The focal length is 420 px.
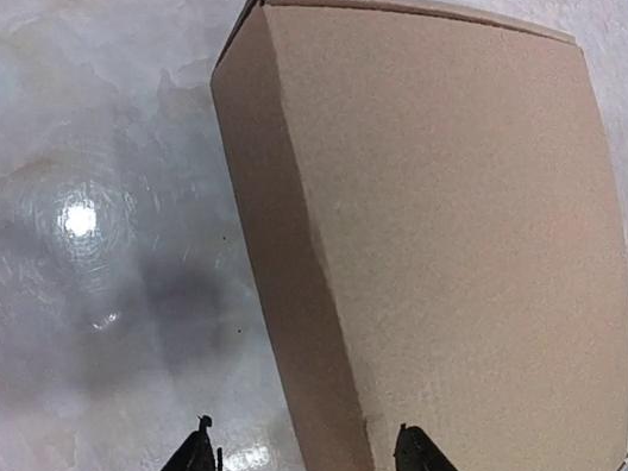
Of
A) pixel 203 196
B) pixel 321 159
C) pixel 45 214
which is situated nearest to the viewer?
pixel 321 159

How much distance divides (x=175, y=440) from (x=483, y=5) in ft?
1.01

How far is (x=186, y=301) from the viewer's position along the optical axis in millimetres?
148

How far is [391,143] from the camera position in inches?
4.53

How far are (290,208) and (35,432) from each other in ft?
0.41

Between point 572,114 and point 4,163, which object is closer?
point 4,163

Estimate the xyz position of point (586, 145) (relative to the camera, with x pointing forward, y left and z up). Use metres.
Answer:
(0.169, -0.130, 0.043)

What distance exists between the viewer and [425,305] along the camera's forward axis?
117mm

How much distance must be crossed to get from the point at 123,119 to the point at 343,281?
4.04 inches

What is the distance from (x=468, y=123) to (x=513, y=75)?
4.0 centimetres

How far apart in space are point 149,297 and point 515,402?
0.14 m

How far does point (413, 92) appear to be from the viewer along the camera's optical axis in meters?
0.12

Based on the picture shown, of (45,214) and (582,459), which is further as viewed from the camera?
(582,459)

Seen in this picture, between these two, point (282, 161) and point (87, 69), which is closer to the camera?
point (282, 161)

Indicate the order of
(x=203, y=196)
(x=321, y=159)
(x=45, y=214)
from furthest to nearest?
(x=203, y=196) > (x=45, y=214) > (x=321, y=159)

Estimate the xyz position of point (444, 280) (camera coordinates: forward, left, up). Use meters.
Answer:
(0.121, -0.039, -0.013)

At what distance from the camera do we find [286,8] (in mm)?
104

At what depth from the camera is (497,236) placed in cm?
13.3

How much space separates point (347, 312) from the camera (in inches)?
4.21

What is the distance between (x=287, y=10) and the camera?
0.342 feet

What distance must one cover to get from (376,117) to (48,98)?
0.391ft

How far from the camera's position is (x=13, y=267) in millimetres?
121

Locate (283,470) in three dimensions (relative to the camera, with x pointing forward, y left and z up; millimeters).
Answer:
(158, 12, -99)
